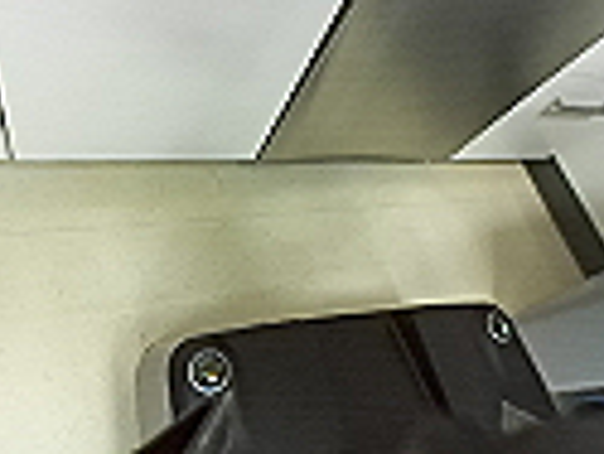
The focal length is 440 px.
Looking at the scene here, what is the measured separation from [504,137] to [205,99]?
0.919 m

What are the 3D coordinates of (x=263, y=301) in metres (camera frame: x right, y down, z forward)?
(-0.085, 0.164, 0.958)

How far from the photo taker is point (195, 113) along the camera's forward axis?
80.3 cm

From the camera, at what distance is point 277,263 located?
1.015m

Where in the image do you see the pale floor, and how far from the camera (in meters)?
(70, 277), 0.822 meters

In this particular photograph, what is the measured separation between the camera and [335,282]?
1.057m

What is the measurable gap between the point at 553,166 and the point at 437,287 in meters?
0.716

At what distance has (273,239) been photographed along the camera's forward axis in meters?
1.037

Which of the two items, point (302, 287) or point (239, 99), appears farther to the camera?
point (302, 287)

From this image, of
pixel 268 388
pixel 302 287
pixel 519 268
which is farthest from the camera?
pixel 519 268

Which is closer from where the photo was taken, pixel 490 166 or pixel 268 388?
pixel 268 388

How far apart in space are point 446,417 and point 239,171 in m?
0.708

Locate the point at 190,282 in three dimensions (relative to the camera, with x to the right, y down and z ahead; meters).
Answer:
(-0.232, 0.116, 0.911)

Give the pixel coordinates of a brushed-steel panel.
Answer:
[456, 60]

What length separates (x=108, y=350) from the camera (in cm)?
79.8

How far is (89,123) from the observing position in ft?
2.477

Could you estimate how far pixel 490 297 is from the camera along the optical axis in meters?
1.252

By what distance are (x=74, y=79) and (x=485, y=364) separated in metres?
0.809

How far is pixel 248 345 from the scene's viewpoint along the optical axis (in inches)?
24.07
